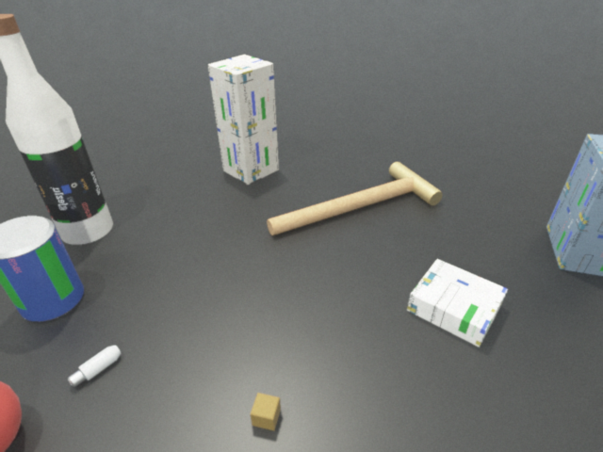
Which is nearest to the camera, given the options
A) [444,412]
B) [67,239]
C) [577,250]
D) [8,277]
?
[444,412]

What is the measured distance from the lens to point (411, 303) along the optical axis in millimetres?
497

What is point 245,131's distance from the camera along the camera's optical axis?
68.4 centimetres

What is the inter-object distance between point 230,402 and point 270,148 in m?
0.456

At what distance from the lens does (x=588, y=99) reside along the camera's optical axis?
1.043m

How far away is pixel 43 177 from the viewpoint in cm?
54.6

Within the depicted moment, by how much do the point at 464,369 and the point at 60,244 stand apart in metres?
0.477

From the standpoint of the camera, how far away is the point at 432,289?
0.494 meters

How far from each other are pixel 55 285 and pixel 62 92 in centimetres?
86.2

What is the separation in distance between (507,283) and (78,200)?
1.942ft

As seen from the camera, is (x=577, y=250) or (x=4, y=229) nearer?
(x=4, y=229)

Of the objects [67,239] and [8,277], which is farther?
[67,239]

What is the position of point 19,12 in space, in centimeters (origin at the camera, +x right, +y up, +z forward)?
(-138.2, 104.5, 202.8)

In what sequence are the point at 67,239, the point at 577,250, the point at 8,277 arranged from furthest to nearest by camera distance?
1. the point at 67,239
2. the point at 577,250
3. the point at 8,277

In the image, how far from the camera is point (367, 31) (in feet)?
5.361

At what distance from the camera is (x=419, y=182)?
2.279ft

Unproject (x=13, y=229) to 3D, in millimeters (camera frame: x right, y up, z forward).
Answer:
(-325, -4, 467)

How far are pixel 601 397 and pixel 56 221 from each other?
702 millimetres

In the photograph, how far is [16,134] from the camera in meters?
0.512

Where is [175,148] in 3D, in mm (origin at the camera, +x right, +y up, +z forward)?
(-261, 161, 860)

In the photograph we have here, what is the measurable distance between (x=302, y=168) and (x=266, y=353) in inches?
16.33

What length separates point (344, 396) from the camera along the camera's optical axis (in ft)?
1.377
